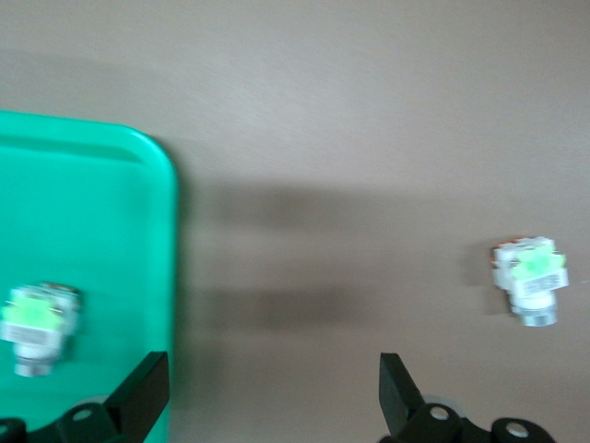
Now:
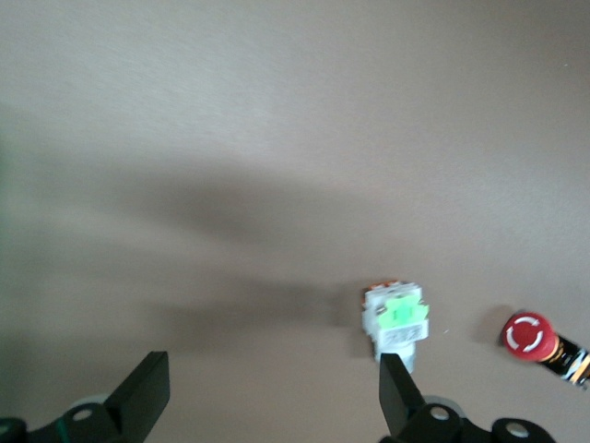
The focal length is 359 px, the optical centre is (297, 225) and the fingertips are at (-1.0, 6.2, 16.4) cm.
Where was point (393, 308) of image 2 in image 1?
[527, 260]
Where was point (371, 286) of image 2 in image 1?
[499, 244]
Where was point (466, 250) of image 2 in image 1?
out of view
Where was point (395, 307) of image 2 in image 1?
[529, 259]
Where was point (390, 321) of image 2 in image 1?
[525, 272]
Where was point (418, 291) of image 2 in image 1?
[550, 242]
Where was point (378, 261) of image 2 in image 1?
[501, 221]
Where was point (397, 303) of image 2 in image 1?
[530, 254]
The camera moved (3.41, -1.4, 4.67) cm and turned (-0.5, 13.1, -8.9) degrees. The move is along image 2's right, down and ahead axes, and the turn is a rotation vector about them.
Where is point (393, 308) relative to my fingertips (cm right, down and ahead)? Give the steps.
Same point in image 1: (527, 260)
Lens distortion: small
Without the rotation = (527, 260) rotated by (0.5, -13.1, 8.9) degrees = (418, 279)
Shift in y = 279 - 308 = -29 px
Pixels from centre = 279 - 225 = 54 px
Depth = (focal length · move down - pixels from centre · move ahead) / shift = (359 · (-1.4) - 54 · 4.67) / (-29) = (-502.6 - 252.18) / (-29) = -754.78 / (-29) = 26.0 cm
Right of the camera = (x - centre x) · depth / focal length = (393 - 297) · 26.0 / 359 = 7.0 cm
Down from the camera = (y - centre y) · depth / focal length = (308 - 225) · 26.0 / 359 = 6.0 cm
Offset = (right, down, depth) - fingertips = (7.0, 6.0, 26.0) - (-1.0, 6.2, 16.4) = (8.0, -0.2, 9.6) cm
If I closed now, would that point be between the fingertips? no
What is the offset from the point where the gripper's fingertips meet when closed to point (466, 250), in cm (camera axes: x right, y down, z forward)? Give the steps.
Same point in image 1: out of view, so can't triangulate
Estimated depth ≈ 28.8 cm
Right of the camera = (x - centre x) · depth / focal length = (466 - 297) · 28.8 / 359 = 13.6 cm
Down from the camera = (y - centre y) · depth / focal length = (250 - 225) · 28.8 / 359 = 2.0 cm
Offset = (right, down, depth) - fingertips = (13.6, 2.0, 28.8) - (-1.0, 6.2, 16.4) = (14.6, -4.2, 12.4) cm
If I closed now, would that point be between the fingertips? no
